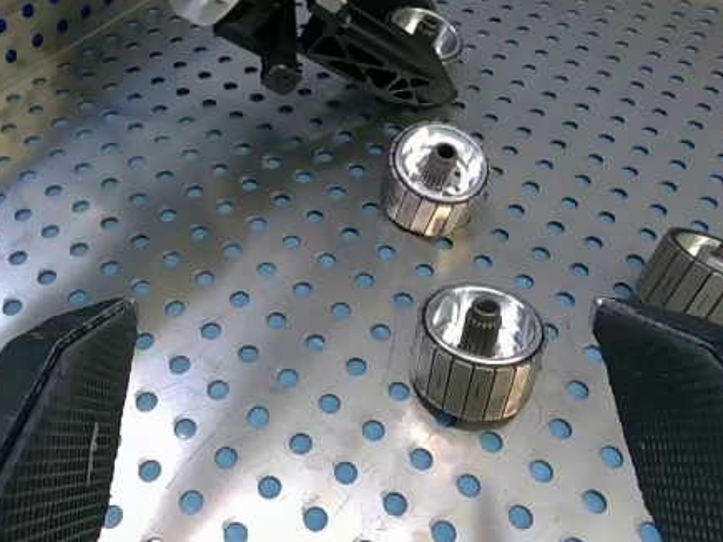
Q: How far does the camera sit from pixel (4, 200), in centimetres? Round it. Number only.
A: 23
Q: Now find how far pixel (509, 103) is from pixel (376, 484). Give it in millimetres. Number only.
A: 188
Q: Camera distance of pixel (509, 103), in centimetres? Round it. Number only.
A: 30
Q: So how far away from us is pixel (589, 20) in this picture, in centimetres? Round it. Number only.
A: 35
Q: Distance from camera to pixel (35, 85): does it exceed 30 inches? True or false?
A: False
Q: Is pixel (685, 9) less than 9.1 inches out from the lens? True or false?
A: False
